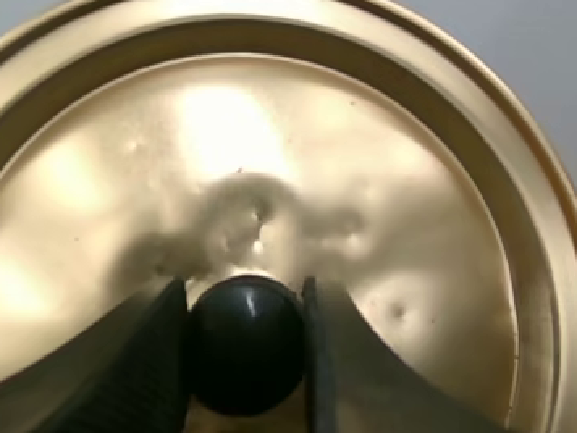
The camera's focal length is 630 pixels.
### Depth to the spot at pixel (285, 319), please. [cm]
around 12.5 centimeters

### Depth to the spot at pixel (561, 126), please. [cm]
around 57.6 centimeters

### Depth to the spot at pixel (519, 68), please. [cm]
around 53.7 centimeters

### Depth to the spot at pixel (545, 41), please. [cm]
around 53.3 centimeters

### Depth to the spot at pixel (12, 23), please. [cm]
around 39.8 centimeters

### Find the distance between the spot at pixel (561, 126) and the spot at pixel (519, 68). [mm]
around 81 millimeters

